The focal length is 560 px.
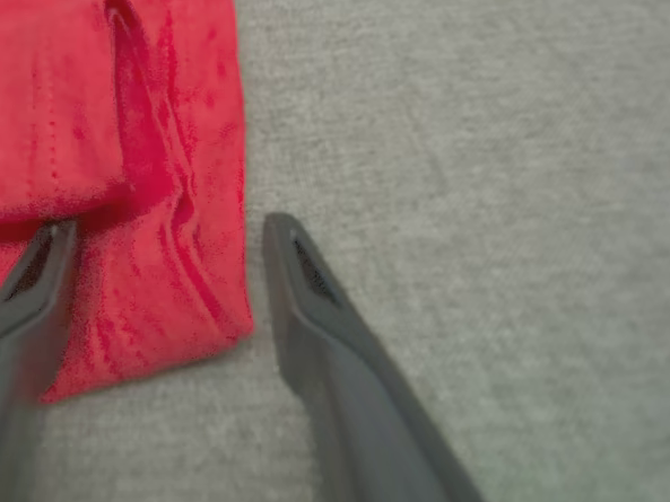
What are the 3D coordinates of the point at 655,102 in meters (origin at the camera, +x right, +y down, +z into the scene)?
(0.062, -0.030, 0.127)

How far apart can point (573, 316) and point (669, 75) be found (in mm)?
67

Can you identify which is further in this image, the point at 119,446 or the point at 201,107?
the point at 201,107

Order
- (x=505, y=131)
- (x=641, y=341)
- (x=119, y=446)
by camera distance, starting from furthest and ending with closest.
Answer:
(x=505, y=131) → (x=641, y=341) → (x=119, y=446)

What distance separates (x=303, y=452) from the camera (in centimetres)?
8.0

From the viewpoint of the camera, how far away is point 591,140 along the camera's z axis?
0.118 metres

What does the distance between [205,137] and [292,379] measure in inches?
1.92

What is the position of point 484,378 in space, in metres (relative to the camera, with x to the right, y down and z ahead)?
(0.020, 0.018, 0.090)

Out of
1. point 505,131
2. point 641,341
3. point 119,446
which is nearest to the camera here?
point 119,446

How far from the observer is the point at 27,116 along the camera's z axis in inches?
3.39

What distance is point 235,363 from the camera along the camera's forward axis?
86mm

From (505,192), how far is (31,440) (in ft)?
0.292

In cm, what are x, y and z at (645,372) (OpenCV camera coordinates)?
(4.3, 1.7, 9.4)

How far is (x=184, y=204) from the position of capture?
94mm

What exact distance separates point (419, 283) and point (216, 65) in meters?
0.061

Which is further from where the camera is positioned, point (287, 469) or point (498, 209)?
point (498, 209)

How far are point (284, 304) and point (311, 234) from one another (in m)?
0.017

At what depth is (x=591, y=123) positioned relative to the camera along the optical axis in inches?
4.78

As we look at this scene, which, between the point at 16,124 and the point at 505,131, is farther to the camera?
the point at 505,131

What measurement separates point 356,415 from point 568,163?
0.067m

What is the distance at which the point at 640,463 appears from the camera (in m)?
0.087

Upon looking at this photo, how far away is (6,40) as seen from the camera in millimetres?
96

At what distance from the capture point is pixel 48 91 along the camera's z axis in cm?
8.8
